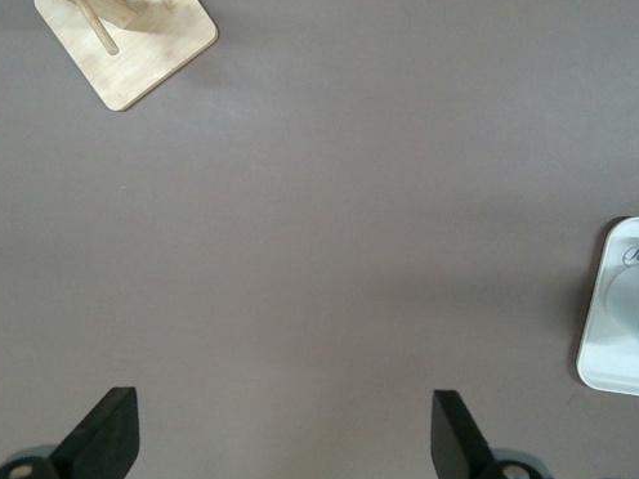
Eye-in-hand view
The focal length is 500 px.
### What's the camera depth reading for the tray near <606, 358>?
Looking through the camera, the tray near <606, 358> is about 24.6 inches away.

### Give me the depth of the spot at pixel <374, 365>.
Along the camera's viewing axis, the spot at pixel <374, 365> is 25.3 inches out.

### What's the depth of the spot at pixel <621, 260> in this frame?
Measured from the camera, the spot at pixel <621, 260> is 23.6 inches away.

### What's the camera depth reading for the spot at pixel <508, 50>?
The distance from the camera to the spot at pixel <508, 50> is 22.3 inches.

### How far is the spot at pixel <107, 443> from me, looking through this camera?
The depth of the spot at pixel <107, 443> is 5.1 inches.

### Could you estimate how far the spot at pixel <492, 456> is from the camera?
Relative to the camera, the spot at pixel <492, 456> sits at a depth of 4.7 inches.

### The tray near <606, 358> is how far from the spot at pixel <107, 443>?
In the real scene, the spot at pixel <107, 443> and the tray near <606, 358> are separated by 25.6 inches, point to point.

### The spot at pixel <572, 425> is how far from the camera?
Relative to the camera, the spot at pixel <572, 425> sits at a depth of 25.5 inches.

